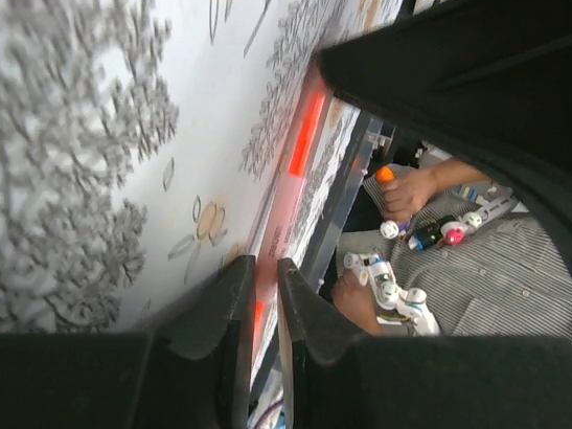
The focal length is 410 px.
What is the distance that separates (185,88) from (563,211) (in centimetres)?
11.6

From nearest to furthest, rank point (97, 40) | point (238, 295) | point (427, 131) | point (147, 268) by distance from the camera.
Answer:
point (97, 40), point (147, 268), point (238, 295), point (427, 131)

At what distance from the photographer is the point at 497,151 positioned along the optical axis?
121mm

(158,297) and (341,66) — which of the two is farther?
(341,66)

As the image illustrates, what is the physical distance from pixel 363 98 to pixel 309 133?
2.2 centimetres

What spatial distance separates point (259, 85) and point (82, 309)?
0.216 feet

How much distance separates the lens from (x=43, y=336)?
0.033 m

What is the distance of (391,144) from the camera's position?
1070 millimetres

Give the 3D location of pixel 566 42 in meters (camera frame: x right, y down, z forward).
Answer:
(0.076, -0.046, 0.113)

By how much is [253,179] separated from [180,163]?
0.164ft

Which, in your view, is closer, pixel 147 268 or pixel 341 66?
pixel 147 268

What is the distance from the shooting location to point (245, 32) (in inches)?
3.26

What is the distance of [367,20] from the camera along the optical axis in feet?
0.679

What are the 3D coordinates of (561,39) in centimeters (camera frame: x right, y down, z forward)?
(7.4, -4.7, 11.3)

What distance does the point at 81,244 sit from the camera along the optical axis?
0.058m

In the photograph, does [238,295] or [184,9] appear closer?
[184,9]

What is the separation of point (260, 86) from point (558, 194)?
3.50 inches

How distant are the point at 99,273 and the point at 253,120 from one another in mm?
58

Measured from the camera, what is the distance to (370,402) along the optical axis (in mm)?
32

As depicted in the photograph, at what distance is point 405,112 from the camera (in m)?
0.129

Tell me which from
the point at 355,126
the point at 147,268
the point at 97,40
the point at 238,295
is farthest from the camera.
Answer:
the point at 355,126

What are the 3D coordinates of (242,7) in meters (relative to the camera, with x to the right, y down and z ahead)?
(-0.008, -0.039, 0.078)

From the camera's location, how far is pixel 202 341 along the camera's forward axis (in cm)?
7.2
